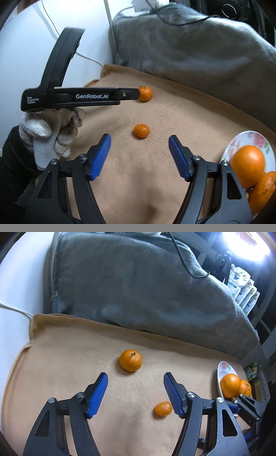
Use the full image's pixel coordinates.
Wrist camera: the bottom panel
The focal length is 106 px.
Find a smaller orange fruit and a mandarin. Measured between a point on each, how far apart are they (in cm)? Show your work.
Smaller orange fruit: at (163, 408), depth ≈ 13.4 cm
Mandarin: at (130, 360), depth ≈ 15.9 cm
Offset in the image plane ≈ 8.6 cm
Depth offset = 15.9 - 13.4 = 2.5 cm
Total distance = √(offset in the image plane² + depth offset²) = √(8.6² + 2.5²) = 9.0 cm
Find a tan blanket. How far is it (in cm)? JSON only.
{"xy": [69, 369], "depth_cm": 13.8}
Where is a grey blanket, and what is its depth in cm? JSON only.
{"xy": [146, 292], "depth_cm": 16.0}
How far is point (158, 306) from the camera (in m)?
0.174
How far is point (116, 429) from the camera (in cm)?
10.9
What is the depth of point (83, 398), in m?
0.069
